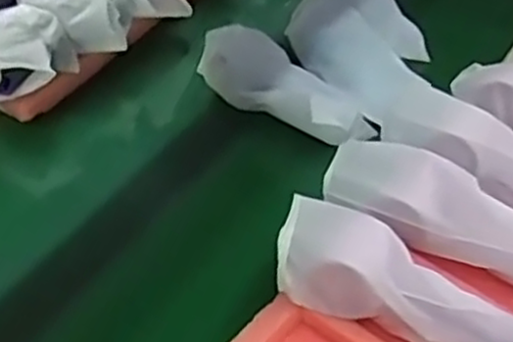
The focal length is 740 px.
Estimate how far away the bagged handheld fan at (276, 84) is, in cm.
72.2
